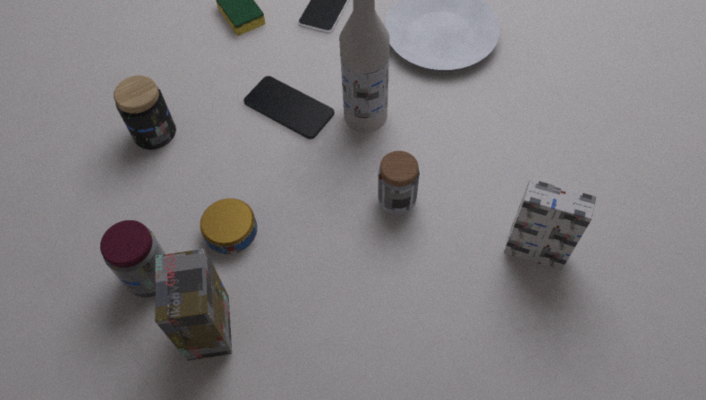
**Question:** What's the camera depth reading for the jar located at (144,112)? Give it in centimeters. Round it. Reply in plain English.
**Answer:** I'd estimate 103 cm.

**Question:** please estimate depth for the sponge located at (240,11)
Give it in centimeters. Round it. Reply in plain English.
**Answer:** The depth is 124 cm.

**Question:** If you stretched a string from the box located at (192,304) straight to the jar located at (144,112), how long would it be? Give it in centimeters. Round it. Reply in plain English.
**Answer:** Somewhere around 38 cm.

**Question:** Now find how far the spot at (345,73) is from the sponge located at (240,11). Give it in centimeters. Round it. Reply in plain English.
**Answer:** They're about 34 cm apart.

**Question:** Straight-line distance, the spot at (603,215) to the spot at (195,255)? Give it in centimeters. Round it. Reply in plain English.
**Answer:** I'd say 63 cm.

